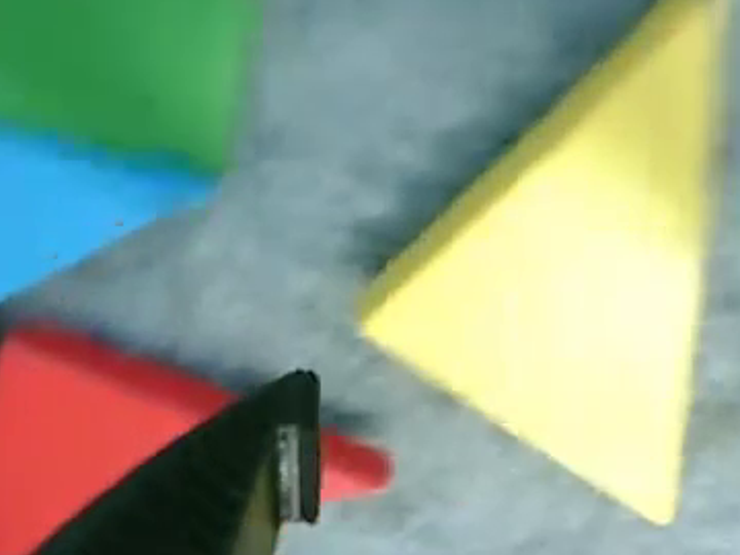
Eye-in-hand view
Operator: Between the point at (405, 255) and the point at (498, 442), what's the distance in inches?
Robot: 1.8 inches
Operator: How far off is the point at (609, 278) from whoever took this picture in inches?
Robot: 5.1 inches
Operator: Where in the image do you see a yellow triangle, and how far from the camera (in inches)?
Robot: (572, 268), 5.0 inches
